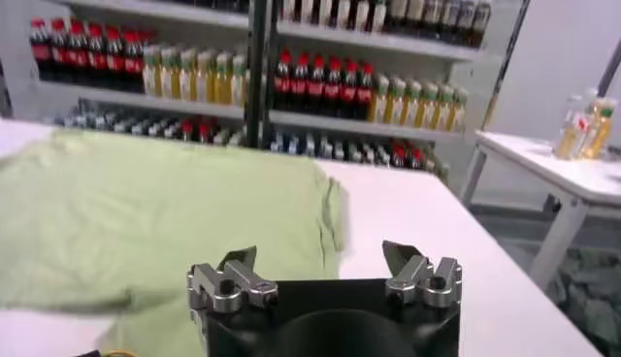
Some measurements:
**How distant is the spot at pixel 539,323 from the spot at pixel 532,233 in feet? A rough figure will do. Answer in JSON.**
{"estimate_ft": 7}

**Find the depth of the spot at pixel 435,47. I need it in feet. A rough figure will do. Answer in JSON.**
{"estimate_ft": 4}

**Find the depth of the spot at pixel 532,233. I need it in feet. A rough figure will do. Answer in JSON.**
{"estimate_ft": 7}

